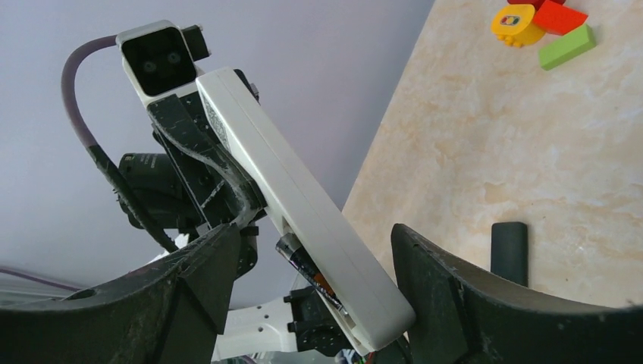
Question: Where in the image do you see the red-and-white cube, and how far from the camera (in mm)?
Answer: not in frame

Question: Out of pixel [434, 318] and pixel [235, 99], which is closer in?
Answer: pixel [434, 318]

